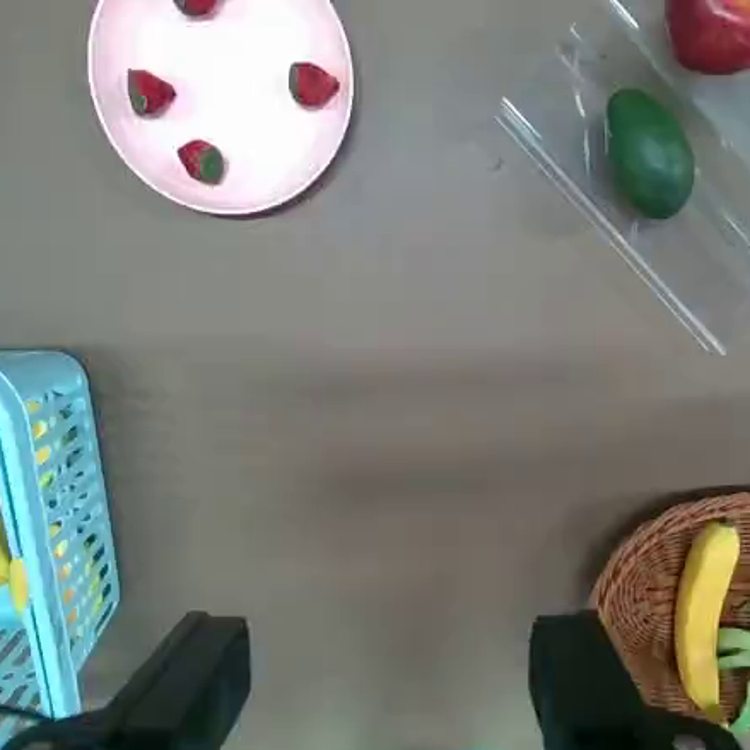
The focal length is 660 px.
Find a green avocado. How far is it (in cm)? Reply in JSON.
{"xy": [650, 158], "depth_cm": 47.0}
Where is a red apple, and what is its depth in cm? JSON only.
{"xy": [718, 35], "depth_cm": 38.8}
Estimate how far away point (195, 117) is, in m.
0.520
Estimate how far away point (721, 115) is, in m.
0.545
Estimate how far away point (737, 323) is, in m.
0.593
